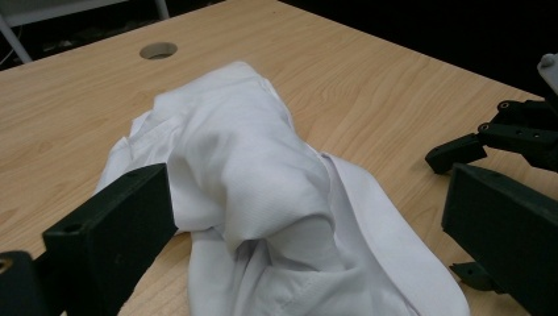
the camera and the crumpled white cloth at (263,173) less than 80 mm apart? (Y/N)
N.
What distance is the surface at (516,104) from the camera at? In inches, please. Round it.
8 in.
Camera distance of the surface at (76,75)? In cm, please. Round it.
About 34 cm.
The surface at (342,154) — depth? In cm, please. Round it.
Roughly 26 cm.
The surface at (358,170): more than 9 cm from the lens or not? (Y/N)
Y.
